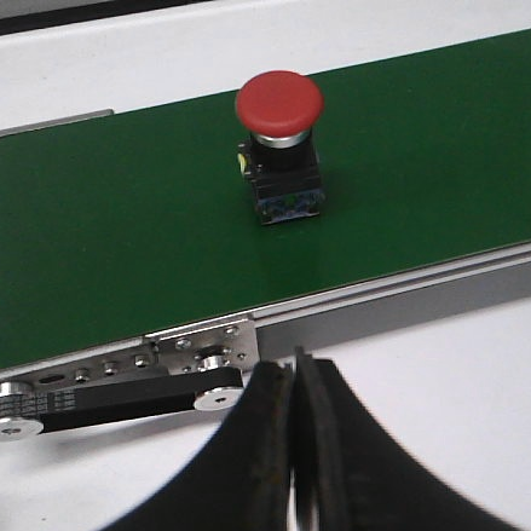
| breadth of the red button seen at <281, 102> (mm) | 38 |
